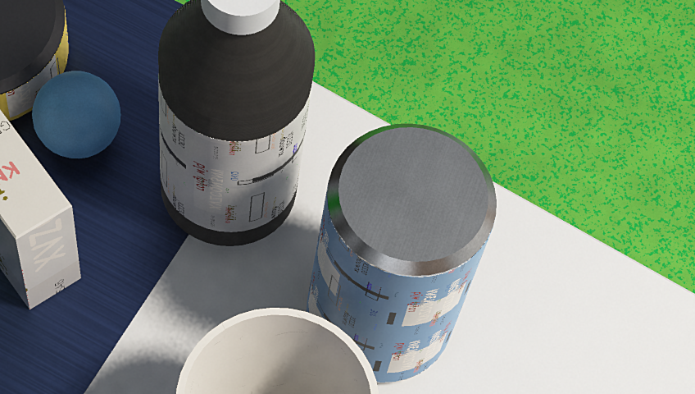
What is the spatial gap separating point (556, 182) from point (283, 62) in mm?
1055

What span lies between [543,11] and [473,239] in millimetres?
1170

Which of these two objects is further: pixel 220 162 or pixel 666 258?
pixel 666 258

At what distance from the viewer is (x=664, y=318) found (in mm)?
753

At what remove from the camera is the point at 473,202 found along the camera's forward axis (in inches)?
24.90

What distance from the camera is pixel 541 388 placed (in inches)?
28.81

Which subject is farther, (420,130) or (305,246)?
(305,246)

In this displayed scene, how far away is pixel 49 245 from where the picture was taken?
0.69 metres

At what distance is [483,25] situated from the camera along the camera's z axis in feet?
5.74

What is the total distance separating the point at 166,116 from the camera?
2.215ft

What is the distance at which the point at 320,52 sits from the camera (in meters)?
1.71

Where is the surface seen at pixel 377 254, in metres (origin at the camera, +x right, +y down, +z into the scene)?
(0.011, 0.021, 0.620)

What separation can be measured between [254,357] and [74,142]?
0.14 meters

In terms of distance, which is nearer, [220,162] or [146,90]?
[220,162]

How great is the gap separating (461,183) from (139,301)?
17.5 centimetres

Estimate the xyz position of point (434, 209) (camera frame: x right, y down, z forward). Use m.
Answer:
(0.033, 0.005, 0.630)

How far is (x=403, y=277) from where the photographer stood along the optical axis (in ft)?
2.04

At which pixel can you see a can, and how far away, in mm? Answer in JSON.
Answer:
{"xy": [401, 244], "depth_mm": 622}
